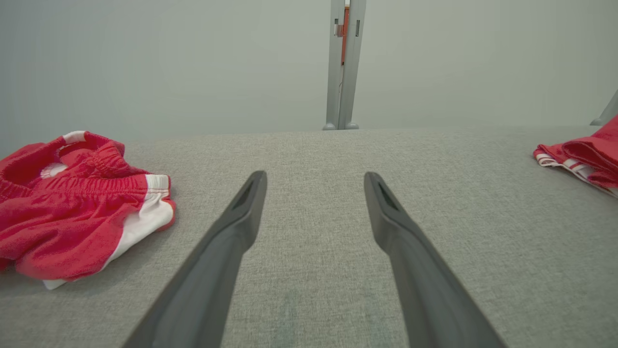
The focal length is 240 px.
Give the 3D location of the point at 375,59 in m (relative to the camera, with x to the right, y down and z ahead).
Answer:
(0.168, -0.276, 0.596)

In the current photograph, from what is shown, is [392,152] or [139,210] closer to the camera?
[139,210]

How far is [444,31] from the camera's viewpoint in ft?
1.88

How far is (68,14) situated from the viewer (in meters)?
0.45

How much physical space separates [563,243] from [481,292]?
0.10 metres

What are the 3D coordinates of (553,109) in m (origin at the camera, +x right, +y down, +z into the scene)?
(0.811, -0.192, 0.745)

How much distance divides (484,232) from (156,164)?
0.34 m

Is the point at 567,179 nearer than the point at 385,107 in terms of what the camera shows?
Yes

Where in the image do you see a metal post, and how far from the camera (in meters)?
(343, 73), 0.609 meters

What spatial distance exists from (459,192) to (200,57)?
0.58m

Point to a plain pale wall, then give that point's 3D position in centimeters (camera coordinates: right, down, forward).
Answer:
[144, 63], at (-38.1, -24.2, 52.8)

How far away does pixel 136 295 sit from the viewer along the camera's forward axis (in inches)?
5.79

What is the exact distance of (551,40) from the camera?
61.5cm

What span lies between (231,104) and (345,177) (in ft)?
1.54

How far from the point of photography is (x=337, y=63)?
590 mm

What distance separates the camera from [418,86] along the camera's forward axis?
64.7cm

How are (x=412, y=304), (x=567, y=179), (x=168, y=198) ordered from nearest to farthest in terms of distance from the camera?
(x=412, y=304) → (x=168, y=198) → (x=567, y=179)

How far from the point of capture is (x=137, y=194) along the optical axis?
18.3 centimetres

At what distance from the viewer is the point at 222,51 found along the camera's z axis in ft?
1.77
